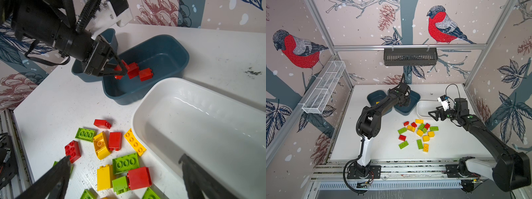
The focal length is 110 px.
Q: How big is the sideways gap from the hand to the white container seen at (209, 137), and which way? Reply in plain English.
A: I'd say 17.8 centimeters right.
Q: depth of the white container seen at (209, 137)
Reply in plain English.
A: Maybe 23.7 centimeters.
